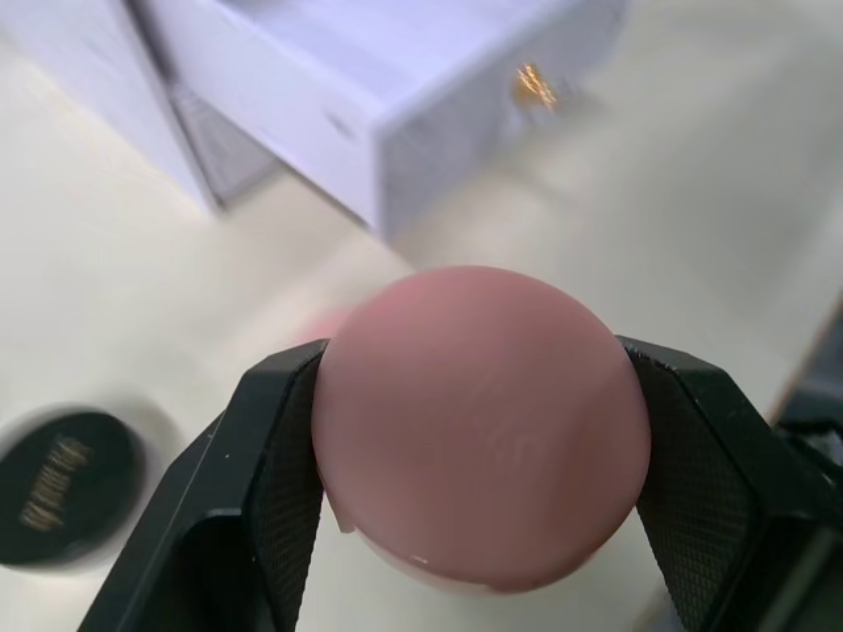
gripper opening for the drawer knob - 0.014 meters.
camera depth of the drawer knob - 0.186 meters.
